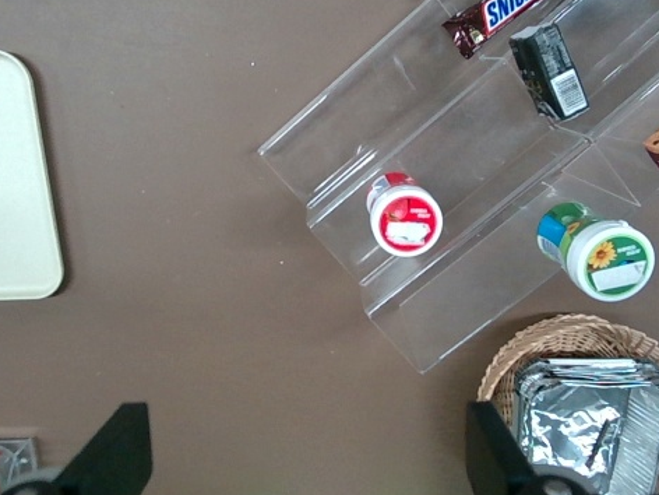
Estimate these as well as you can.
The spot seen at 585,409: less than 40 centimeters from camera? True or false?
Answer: false
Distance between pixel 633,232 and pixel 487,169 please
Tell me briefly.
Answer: Close to 24.6 centimeters.
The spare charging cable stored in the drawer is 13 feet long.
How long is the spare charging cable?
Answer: The spare charging cable is 13 feet long.
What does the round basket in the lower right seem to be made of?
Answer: woven wicker
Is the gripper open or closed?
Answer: open
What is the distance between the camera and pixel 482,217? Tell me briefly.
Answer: 57.8 centimeters, roughly.
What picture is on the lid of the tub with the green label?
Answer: a yellow flower
